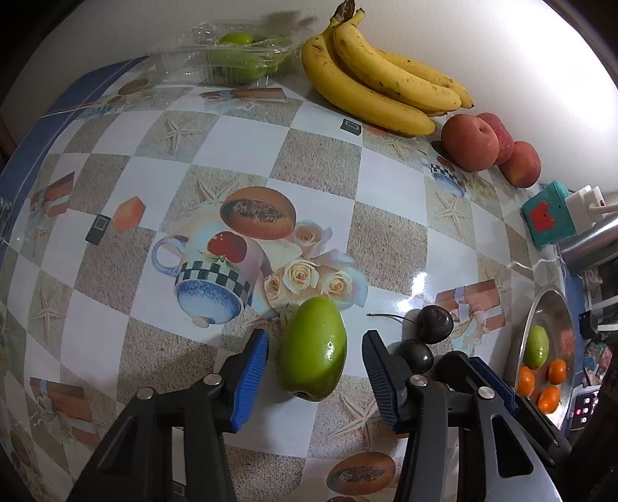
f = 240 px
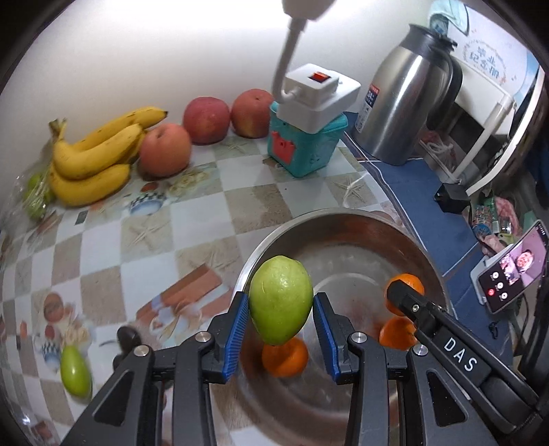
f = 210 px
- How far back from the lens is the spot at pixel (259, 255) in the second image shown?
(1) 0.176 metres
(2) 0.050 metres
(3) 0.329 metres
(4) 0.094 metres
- 1
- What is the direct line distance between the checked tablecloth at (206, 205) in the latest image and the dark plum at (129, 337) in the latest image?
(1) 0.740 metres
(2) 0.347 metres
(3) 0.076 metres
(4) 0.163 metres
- 4
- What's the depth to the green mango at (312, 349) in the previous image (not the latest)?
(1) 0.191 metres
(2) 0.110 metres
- 2
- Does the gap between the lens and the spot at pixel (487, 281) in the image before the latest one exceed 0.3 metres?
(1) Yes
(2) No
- 2
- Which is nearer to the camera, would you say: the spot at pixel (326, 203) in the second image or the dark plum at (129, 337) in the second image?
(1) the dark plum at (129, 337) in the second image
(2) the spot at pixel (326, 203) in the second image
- 1
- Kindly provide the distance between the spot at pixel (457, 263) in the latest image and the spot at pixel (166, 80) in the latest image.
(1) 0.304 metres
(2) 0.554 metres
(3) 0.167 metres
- 2
